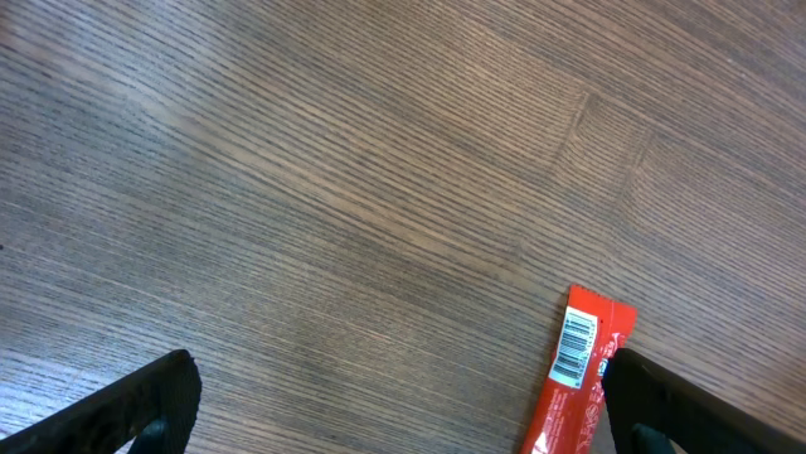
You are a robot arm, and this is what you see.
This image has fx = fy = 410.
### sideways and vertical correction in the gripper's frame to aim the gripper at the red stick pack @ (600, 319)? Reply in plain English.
Move 8.8 centimetres to the right and 4.4 centimetres down.

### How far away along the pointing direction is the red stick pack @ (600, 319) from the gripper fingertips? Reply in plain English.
7.5 centimetres.

